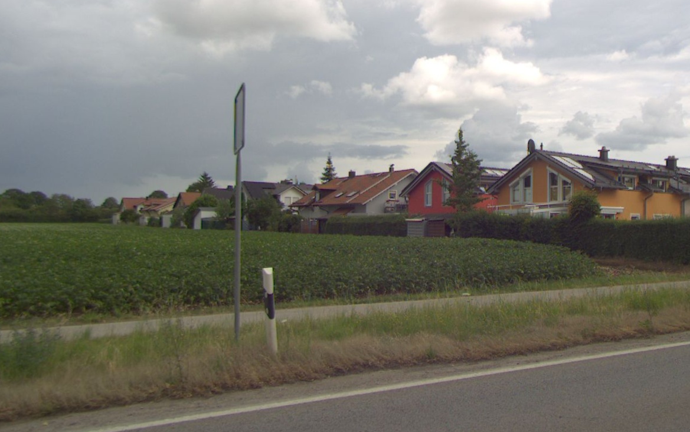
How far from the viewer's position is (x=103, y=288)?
12587 millimetres

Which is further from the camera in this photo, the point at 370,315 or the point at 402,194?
the point at 402,194

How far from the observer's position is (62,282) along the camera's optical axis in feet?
40.2

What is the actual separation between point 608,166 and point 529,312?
105ft

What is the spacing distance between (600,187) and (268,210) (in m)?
40.4

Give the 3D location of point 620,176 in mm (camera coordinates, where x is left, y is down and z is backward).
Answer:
(-18601, -2582, -37025)

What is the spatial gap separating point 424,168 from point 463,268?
32416 mm

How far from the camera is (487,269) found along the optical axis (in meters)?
15.6

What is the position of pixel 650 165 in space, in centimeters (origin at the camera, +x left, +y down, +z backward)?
(-2130, -343, -3798)

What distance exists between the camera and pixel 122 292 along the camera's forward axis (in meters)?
12.8

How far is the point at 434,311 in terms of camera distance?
7.95 m

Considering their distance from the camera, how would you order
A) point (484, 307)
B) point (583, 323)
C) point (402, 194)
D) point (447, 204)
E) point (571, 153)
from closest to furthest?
1. point (583, 323)
2. point (484, 307)
3. point (571, 153)
4. point (447, 204)
5. point (402, 194)

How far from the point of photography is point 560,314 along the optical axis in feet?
25.7

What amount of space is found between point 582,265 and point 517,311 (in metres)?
9.78

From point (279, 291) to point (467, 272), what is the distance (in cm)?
515

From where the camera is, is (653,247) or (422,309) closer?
(422,309)

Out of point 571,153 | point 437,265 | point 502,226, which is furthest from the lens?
point 571,153

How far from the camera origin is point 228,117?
7.45 meters

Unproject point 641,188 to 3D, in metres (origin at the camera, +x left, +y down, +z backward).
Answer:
(-20.37, -1.81, -37.53)

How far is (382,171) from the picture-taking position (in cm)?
6523

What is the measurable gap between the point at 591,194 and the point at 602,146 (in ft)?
47.8

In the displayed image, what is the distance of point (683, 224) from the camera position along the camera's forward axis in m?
23.1

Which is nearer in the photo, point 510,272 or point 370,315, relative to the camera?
point 370,315
